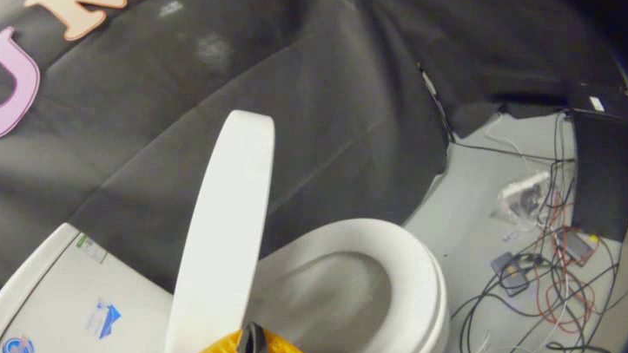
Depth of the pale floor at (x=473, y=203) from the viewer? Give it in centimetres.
about 83cm

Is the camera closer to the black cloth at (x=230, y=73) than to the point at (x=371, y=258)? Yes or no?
no

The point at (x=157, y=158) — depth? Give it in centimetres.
about 60cm

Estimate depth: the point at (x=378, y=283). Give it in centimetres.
about 35cm

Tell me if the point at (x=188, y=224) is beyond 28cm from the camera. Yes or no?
yes

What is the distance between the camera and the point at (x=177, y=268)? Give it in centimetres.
about 64cm

